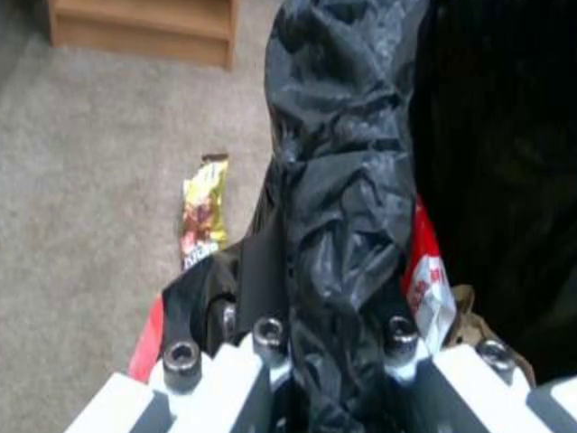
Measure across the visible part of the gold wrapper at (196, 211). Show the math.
Actual size ≈ 6.7 cm
Endpoints: (182, 211), (224, 211)
Size in pixels = 224 - 182 = 42 px
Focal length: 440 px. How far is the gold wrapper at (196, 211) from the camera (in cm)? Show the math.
Distance from the camera = focal length × actual size / size in pixels = 440 × 6.7 / 42 = 70.2 cm
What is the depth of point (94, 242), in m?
0.646
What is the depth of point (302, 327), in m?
0.096
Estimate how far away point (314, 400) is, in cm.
8.8
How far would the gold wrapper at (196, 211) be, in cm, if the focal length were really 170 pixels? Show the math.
Distance from the camera = focal length × actual size / size in pixels = 170 × 6.7 / 42 = 27.1 cm
